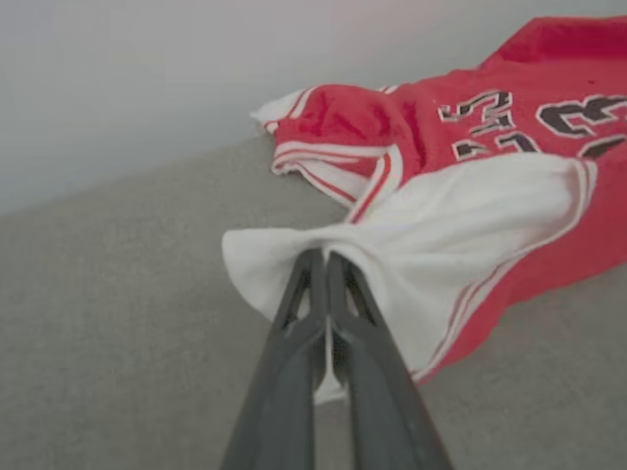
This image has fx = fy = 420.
Q: What's the camera depth reading for pixel [178, 409]?
A: In camera coordinates, pixel [178, 409] has a depth of 0.239 m.
Q: From pixel [9, 34], how far is pixel [87, 156]?
A: The 3D distance between pixel [9, 34] and pixel [87, 156] comes to 0.131 m.
Q: Depth of pixel [87, 156] from the viewer?
A: From the lens, pixel [87, 156] is about 0.431 m away.
Q: Between pixel [358, 5] and pixel [215, 306], which is further from where the shot was taken?
A: Between pixel [358, 5] and pixel [215, 306], the one that lies farther from the camera is pixel [358, 5].
Q: Taking pixel [34, 406] as the reference, how far behind it is pixel [9, 34] in depth?
A: The front-to-back separation from pixel [34, 406] back to pixel [9, 34] is 0.069 m.
Q: Pixel [12, 385] — depth?
A: Measured from the camera, pixel [12, 385] is 0.273 m away.
Q: what's the real distance pixel [34, 406] to pixel [178, 409]
A: The estimated distance from pixel [178, 409] to pixel [34, 406] is 0.095 m.
